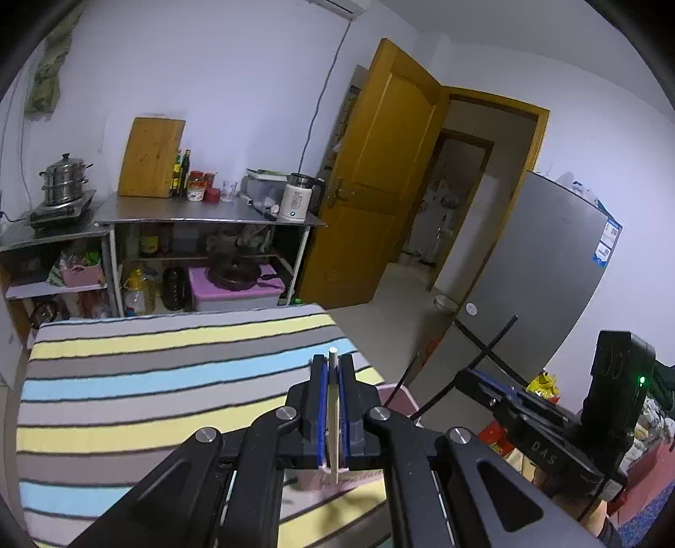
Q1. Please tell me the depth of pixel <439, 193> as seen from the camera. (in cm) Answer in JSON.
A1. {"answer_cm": 340.3}

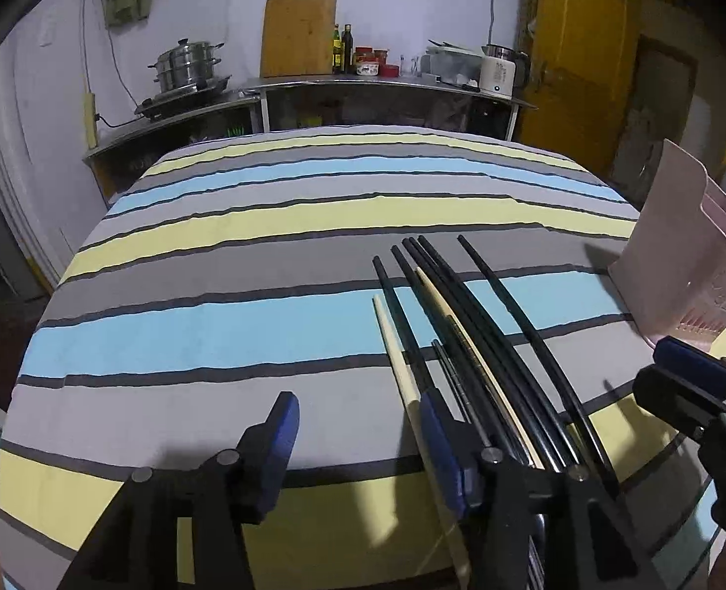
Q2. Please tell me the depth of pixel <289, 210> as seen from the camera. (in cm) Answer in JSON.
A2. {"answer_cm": 22.8}

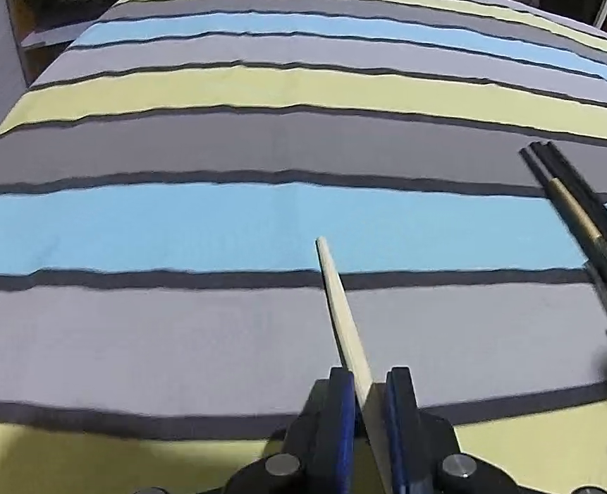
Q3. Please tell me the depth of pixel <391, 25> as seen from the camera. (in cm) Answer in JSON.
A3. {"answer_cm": 30.0}

